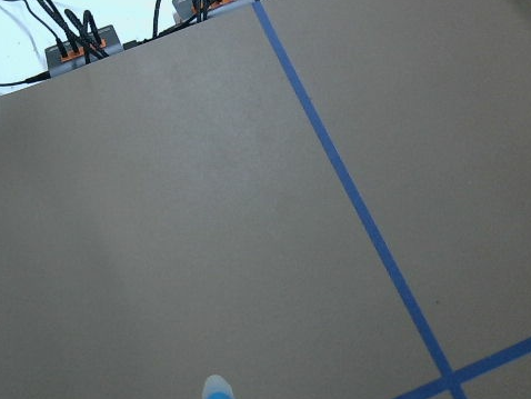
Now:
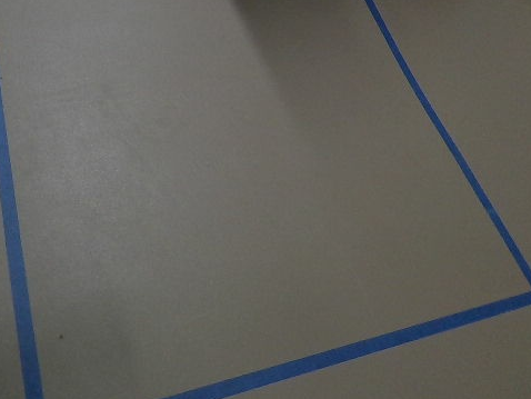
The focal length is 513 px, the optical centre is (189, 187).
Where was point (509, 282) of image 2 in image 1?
out of view
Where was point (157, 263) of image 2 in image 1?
[492, 230]
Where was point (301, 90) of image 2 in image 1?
out of view
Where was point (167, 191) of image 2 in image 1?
[480, 167]
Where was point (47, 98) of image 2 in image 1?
[353, 107]
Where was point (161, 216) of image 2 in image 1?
[482, 189]
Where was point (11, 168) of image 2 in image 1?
[351, 174]
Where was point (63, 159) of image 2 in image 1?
[387, 158]
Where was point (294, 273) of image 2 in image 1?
out of view
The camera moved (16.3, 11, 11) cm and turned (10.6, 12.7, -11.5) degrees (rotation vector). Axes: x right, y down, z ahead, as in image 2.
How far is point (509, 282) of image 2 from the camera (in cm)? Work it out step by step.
In image 1: out of view, so can't triangulate
Depth ≈ 41.8 cm
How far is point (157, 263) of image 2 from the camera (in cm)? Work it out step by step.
In image 1: (492, 230)
Lens distortion: small
Corrected for the turn = (492, 230) rotated by (-10.6, -12.7, 11.5) degrees = (341, 365)
Parallax in x = 341 - 157 = 184 px
Pixels from centre = 341 - 189 = 152 px
Depth = (focal length · move right - pixels from centre · move ahead) / parallax = (513 · 16.3 - 152 · 11) / 184 = (8361.9 - 1672) / 184 = 6689.9 / 184 = 36.4 cm
